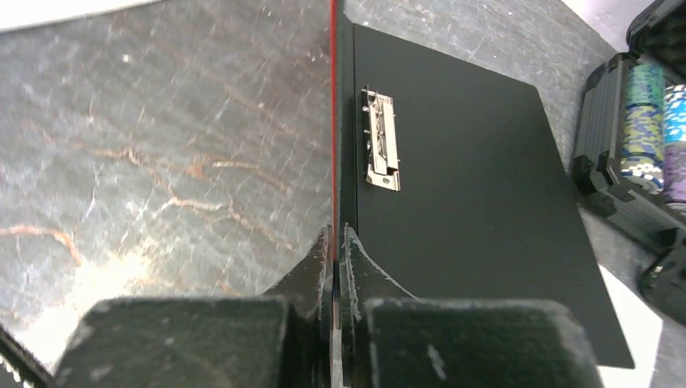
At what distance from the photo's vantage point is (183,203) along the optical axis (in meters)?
0.24

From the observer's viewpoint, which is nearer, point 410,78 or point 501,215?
point 501,215

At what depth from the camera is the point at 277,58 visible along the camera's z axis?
12.21 inches

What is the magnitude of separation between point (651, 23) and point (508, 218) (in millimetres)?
305

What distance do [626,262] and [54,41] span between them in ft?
1.79

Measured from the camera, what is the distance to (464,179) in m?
0.31

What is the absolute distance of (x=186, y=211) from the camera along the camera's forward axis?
0.24 metres

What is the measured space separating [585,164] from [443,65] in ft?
0.58

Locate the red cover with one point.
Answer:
(332,121)

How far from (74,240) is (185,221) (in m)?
0.06

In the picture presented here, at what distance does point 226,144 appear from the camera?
26.6 cm

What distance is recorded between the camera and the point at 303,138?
289mm

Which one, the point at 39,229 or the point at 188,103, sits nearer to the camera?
the point at 39,229

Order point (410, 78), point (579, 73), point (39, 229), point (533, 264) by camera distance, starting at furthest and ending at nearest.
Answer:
1. point (579, 73)
2. point (410, 78)
3. point (533, 264)
4. point (39, 229)

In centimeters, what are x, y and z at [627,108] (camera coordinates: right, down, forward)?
(30.7, -9.3, 37.1)

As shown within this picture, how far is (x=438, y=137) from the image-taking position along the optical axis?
322mm

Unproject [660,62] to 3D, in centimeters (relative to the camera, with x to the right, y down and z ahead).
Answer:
(37.9, -15.7, 41.2)

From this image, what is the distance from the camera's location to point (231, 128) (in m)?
0.27
